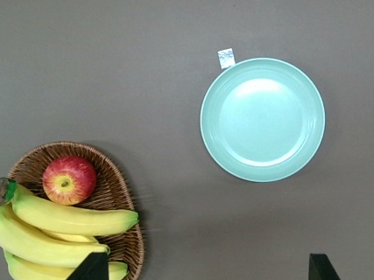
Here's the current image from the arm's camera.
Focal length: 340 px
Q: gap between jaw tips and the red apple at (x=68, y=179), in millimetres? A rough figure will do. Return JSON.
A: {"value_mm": 401}
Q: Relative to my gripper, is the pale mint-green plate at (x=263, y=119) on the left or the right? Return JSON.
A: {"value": "right"}
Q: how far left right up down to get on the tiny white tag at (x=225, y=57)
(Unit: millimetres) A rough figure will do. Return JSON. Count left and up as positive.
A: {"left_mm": 0, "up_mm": 150}
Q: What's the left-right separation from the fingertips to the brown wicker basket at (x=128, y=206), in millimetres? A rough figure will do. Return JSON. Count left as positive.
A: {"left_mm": 154}
